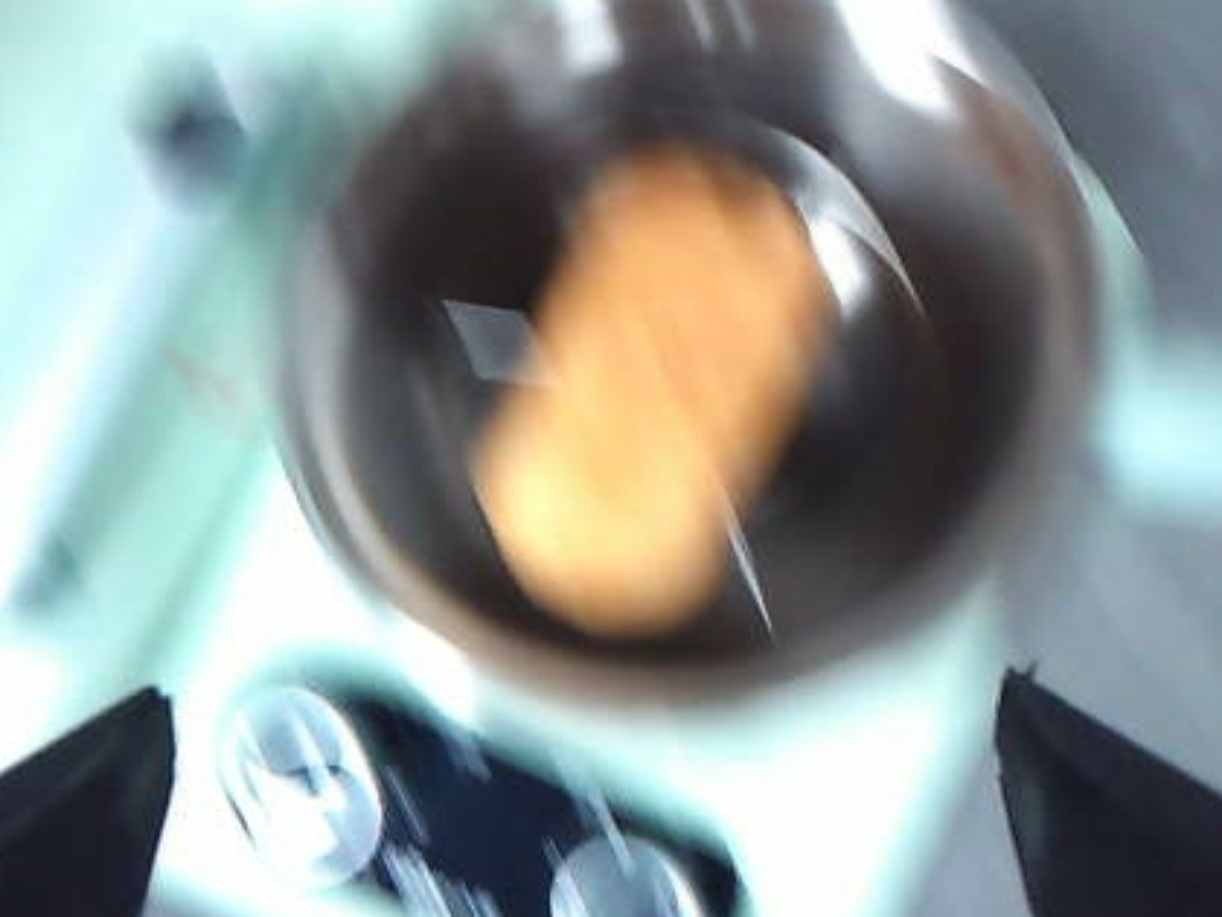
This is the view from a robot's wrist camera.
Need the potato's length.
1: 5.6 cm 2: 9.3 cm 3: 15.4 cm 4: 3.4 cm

2

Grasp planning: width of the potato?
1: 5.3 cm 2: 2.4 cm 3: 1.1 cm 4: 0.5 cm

1

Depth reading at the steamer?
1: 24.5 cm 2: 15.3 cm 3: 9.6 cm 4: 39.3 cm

1

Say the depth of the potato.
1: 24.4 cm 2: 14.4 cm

1

